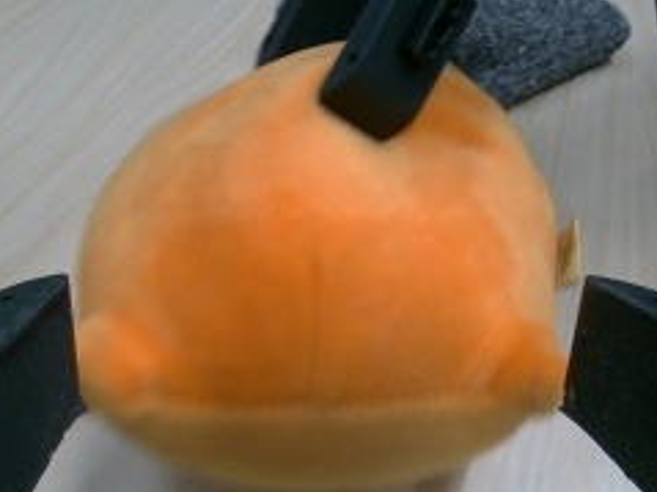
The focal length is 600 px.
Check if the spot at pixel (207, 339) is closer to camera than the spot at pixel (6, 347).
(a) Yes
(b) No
(b)
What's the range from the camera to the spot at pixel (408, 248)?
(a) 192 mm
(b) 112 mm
(b)
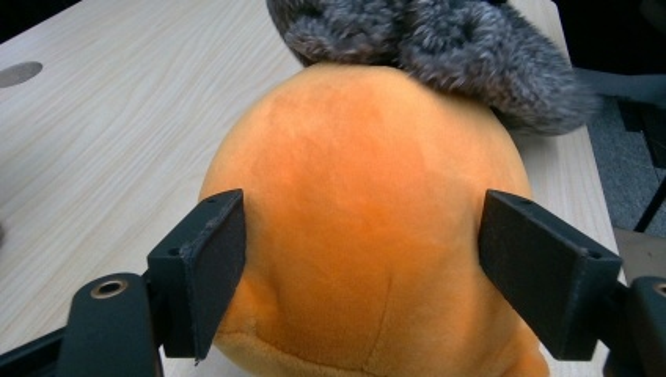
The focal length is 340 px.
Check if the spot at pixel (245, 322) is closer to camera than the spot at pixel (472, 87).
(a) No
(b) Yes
(b)
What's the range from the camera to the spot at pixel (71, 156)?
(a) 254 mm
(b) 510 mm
(a)
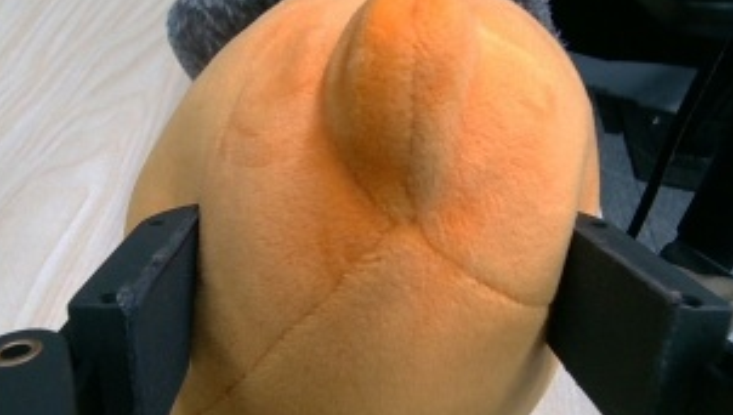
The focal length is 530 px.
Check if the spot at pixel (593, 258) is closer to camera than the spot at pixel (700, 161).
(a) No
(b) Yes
(b)
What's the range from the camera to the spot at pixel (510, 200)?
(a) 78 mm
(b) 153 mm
(a)
